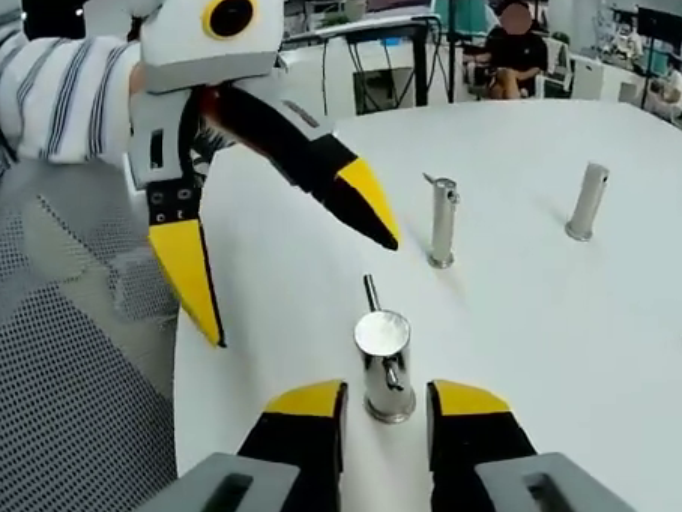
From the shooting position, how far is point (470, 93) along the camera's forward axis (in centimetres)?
199.7

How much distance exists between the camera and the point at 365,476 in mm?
118

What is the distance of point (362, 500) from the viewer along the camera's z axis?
0.109 meters

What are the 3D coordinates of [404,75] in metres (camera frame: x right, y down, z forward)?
(0.408, -1.207, 1.861)

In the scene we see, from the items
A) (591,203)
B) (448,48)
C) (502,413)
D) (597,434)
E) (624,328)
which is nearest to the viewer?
(502,413)

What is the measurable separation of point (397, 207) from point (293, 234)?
0.308 feet

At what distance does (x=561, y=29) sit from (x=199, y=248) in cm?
634.3

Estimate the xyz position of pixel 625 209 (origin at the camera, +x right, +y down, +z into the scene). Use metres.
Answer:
(0.294, -0.045, 0.230)

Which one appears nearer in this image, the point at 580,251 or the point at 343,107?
the point at 580,251

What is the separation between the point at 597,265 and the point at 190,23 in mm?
300

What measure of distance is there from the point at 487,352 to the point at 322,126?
0.154m

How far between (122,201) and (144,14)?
17.5 centimetres

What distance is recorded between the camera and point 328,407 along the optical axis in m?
0.093

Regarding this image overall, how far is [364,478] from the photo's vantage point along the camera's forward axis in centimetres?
11.8

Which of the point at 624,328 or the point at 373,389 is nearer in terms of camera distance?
the point at 373,389

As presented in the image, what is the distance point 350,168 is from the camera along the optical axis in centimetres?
15.5

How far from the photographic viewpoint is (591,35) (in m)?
3.050

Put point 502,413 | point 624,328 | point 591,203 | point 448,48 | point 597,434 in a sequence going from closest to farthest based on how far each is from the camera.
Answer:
1. point 502,413
2. point 597,434
3. point 624,328
4. point 591,203
5. point 448,48

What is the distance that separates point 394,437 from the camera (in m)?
0.131

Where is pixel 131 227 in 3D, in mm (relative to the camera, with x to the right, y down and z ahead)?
(-184, -23, 235)

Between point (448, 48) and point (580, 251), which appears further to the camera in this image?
point (448, 48)

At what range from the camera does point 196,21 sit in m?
0.104

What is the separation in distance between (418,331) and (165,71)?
0.636 feet
